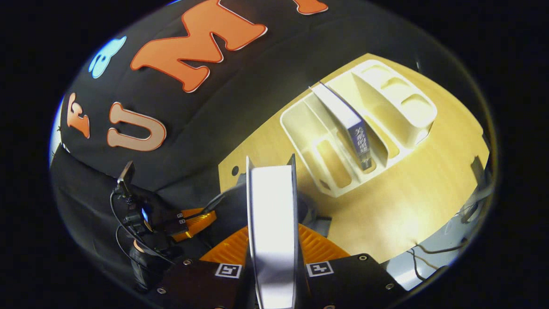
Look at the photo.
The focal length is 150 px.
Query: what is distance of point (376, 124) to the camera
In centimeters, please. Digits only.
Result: 36.7
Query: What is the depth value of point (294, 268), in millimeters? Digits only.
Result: 80
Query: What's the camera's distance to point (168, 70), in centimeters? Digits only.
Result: 30.5
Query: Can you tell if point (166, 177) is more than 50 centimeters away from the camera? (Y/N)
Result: Y
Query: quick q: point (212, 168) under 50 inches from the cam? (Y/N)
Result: Y
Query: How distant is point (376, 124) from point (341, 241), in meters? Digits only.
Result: 0.387
